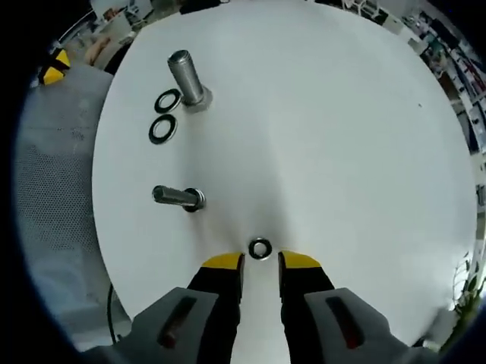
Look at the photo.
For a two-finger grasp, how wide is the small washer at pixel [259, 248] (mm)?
Around 20 mm, I'd say.
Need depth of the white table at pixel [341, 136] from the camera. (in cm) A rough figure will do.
About 15 cm from the camera.
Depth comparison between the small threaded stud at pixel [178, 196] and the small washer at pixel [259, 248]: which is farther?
The small washer is further away.
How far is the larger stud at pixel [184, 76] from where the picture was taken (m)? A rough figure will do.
0.10 m, roughly.
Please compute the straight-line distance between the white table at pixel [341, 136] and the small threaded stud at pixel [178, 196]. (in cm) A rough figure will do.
Straight line: 16 cm.
